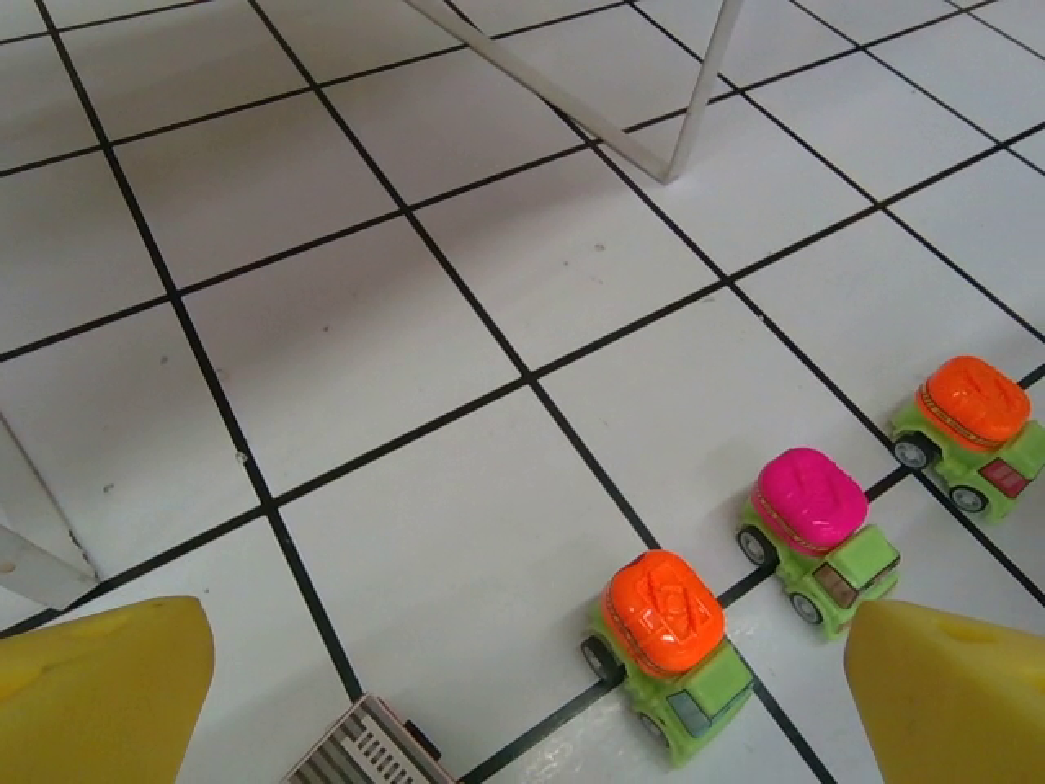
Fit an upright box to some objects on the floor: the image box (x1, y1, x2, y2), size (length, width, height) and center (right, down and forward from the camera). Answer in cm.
1. green toy truck: [581, 550, 753, 766]; [4.4, 3.0, 3.6]; [3.8, 7.1, 17.4] cm

